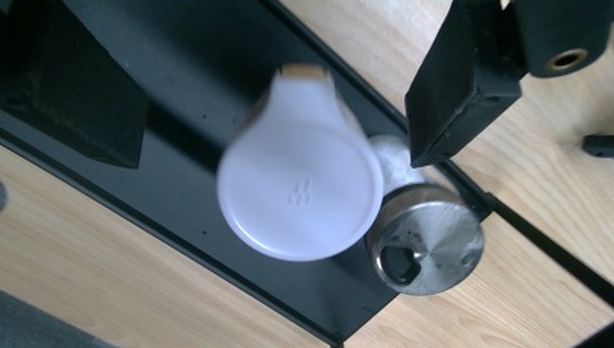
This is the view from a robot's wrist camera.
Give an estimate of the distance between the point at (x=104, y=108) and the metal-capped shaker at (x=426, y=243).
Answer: ~138 mm
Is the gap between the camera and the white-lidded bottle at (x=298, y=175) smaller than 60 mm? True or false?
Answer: false
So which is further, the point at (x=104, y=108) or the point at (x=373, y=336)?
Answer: the point at (x=373, y=336)
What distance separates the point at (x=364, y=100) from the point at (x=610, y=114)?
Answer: ~201 mm
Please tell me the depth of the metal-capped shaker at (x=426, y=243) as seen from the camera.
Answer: ~154 mm
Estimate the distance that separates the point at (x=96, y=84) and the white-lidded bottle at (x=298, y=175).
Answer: ~64 mm
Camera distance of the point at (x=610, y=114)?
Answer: ~257 mm
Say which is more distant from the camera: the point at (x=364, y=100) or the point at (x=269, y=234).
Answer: the point at (x=364, y=100)
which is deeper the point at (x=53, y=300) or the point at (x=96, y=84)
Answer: the point at (x=53, y=300)
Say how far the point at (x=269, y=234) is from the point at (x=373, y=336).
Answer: ~273 mm
